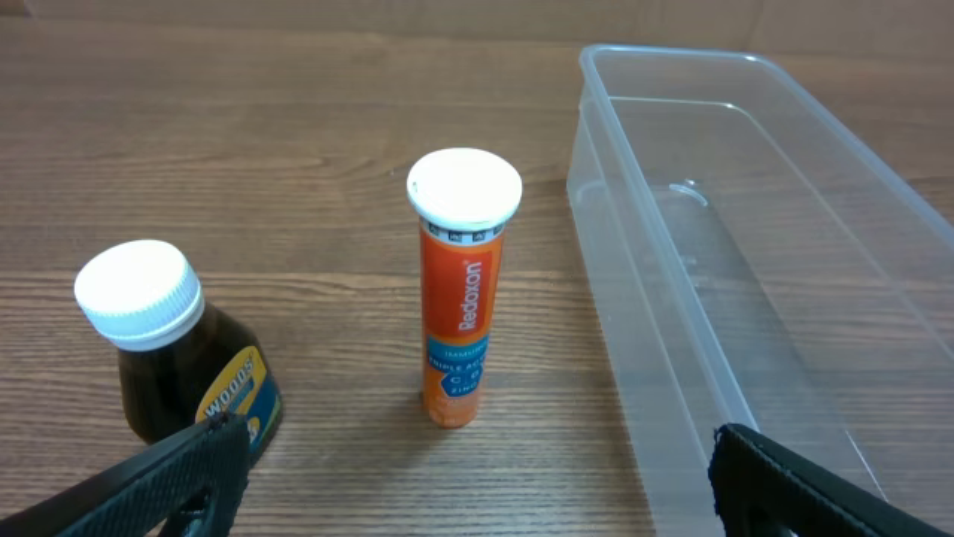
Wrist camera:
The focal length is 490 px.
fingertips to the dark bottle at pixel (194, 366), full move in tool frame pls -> Left by 9.3 centimeters / down by 2.7 centimeters / forward by 5.8 centimeters
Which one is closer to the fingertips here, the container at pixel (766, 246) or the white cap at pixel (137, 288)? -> The white cap
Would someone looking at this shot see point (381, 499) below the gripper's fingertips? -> Yep
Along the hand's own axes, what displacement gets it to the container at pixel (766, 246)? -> Right by 19.0 centimeters / down by 5.2 centimeters / forward by 22.0 centimeters
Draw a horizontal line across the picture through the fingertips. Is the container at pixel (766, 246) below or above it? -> Above
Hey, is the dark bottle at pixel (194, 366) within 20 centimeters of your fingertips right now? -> Yep
